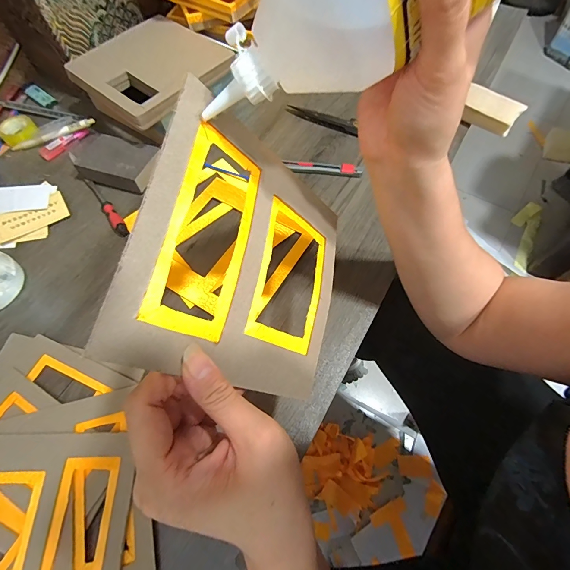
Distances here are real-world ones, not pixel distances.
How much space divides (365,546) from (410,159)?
3.221 feet

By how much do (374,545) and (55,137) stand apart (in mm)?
1117

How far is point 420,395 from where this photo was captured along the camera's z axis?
1.566 ft

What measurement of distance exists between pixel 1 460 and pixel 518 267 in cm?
144.3

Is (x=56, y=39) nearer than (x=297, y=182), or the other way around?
(x=297, y=182)

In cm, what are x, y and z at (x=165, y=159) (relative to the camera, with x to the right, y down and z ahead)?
(-6.4, -6.6, 17.3)

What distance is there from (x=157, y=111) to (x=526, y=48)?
2016mm

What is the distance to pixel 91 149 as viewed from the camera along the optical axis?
46.3 cm

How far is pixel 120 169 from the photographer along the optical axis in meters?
0.44

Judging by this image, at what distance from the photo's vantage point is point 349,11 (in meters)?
0.14

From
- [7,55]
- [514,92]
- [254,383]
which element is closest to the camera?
[254,383]

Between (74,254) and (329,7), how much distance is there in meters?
0.41

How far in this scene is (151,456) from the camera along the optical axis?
14.4cm

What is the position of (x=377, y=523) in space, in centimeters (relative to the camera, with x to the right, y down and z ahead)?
(24.5, 63.2, 85.1)

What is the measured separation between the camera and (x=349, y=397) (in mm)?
1008

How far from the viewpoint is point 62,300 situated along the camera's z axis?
0.39 meters

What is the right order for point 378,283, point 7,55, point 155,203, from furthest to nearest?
point 7,55 → point 378,283 → point 155,203

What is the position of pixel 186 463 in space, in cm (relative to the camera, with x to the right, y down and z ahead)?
(-4.6, 8.4, 15.1)

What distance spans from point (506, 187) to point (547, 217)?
0.780 ft

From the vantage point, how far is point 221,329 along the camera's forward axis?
193 millimetres

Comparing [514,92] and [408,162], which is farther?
[514,92]

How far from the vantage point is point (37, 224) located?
430mm

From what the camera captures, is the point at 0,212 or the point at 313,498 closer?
the point at 0,212
